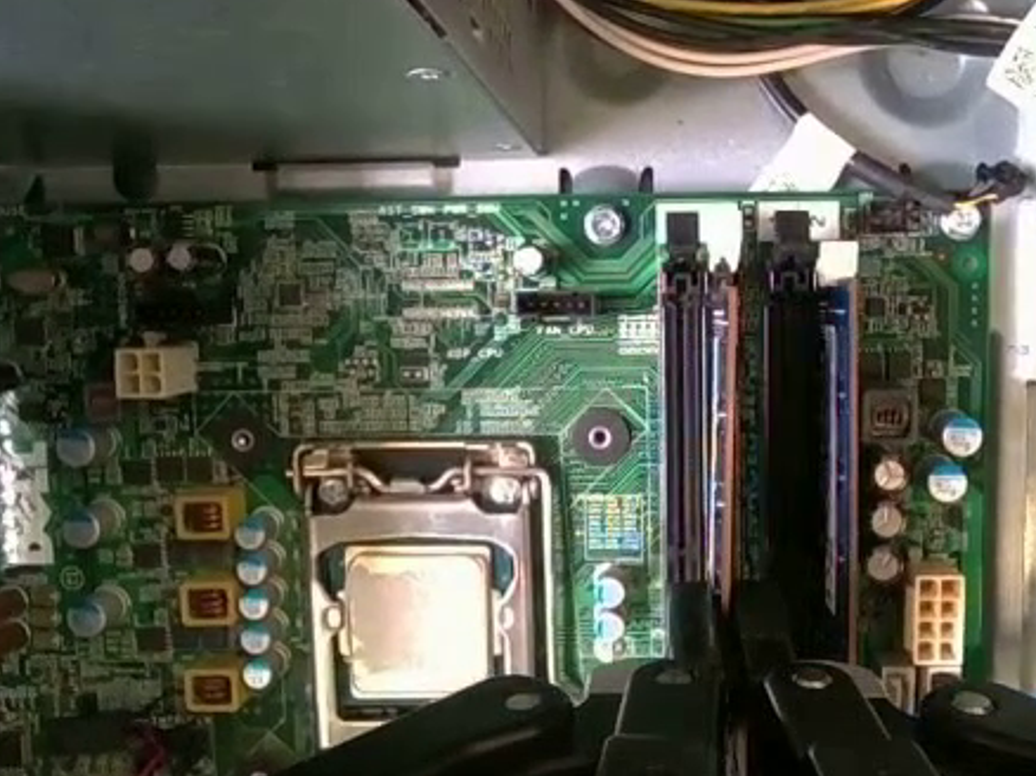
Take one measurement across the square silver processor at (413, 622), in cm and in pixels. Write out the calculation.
True size ~ 3.0 cm
Edges: (346, 622), (493, 622)
Apparent size = 493 - 346 = 147 px
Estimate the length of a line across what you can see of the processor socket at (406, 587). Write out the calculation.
True size ~ 5.0 cm
Edges: (310, 596), (550, 574)
Apparent size = sqrt((550 - 310)**2 + (596 - 574)**2) = 241 px
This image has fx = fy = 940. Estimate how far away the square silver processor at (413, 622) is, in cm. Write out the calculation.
Distance = focal length * true size / apparent size = 940 * 3.0 / 147 = 19.2 cm
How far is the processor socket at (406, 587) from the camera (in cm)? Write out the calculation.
Distance = focal length * true size / apparent size = 940 * 5.0 / 241 = 19.5 cm
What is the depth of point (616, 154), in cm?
19.8
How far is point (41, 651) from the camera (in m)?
0.200
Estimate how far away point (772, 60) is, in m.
0.188
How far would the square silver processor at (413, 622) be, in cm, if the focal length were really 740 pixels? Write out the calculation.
Distance = focal length * true size / apparent size = 740 * 3.0 / 147 = 15.1 cm
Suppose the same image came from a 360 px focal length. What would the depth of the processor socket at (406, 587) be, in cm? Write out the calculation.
Distance = focal length * true size / apparent size = 360 * 5.0 / 241 = 7.5 cm
